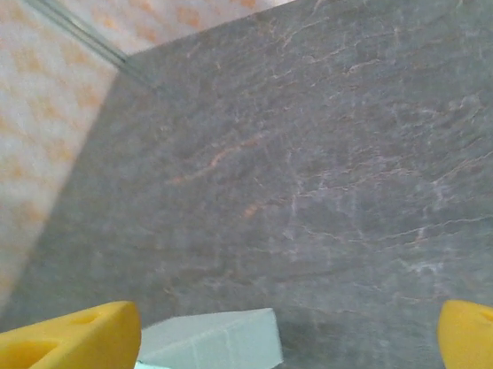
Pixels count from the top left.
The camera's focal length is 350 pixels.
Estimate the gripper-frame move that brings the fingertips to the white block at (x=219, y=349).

left by 1.7 inches, then down by 4.6 inches, then forward by 3.3 inches

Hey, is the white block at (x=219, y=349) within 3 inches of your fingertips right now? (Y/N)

N

